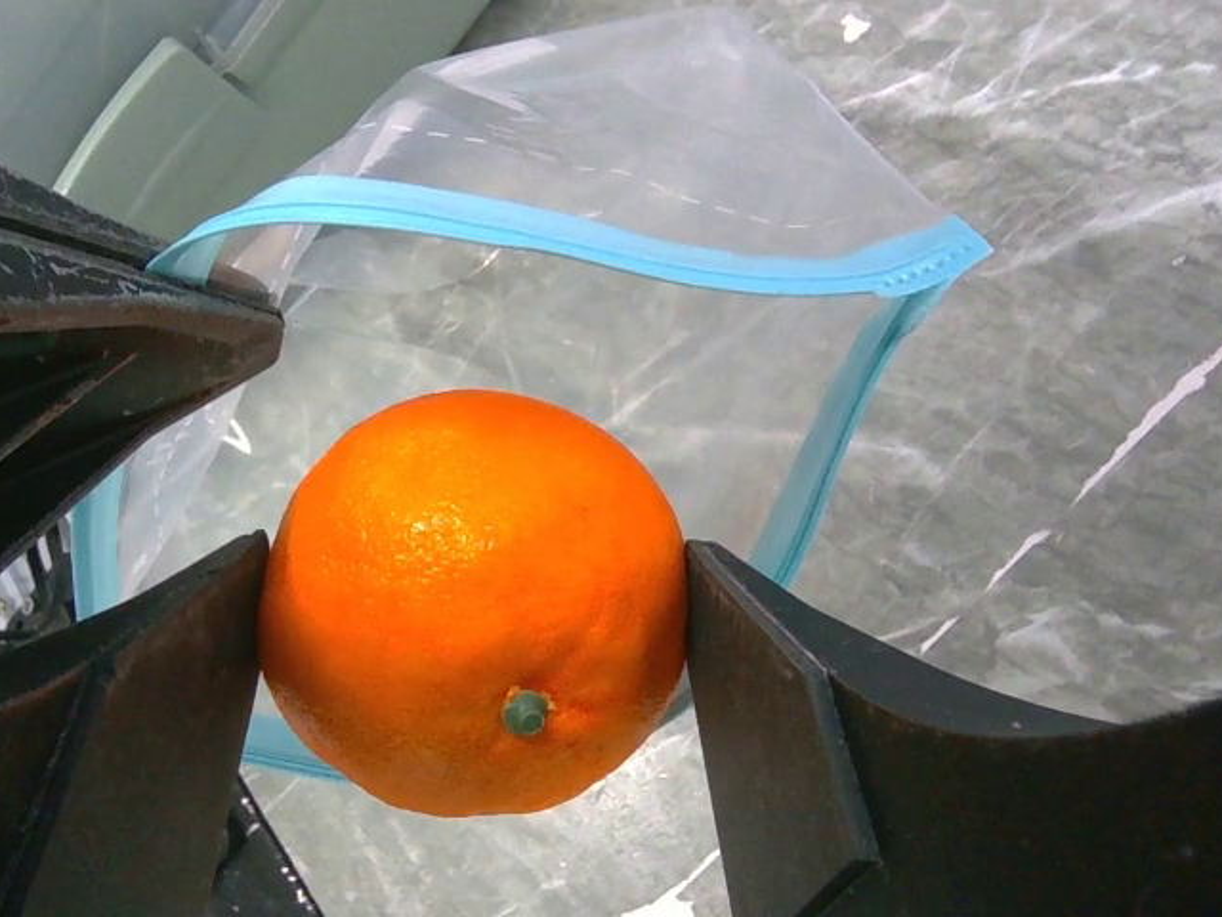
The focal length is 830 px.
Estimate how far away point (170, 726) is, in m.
0.102
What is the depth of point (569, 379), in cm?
36.3
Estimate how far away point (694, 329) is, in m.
0.343
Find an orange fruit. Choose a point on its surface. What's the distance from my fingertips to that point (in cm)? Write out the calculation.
Where the fingertips would meet: pixel (481, 559), depth ≈ 14.9 cm
Orange fruit: pixel (472, 621), depth ≈ 11.8 cm
Ahead = object depth - fingertip depth = 11.8 - 14.9 = -3.1 cm
Right of the fingertips ≈ 0.0 cm
Down from the fingertips ≈ 0.5 cm
Distance = sqrt(ahead^2 + right^2 + down^2) = sqrt((-3.1)^2 + 0.0^2 + 0.5^2) = 3.1 cm
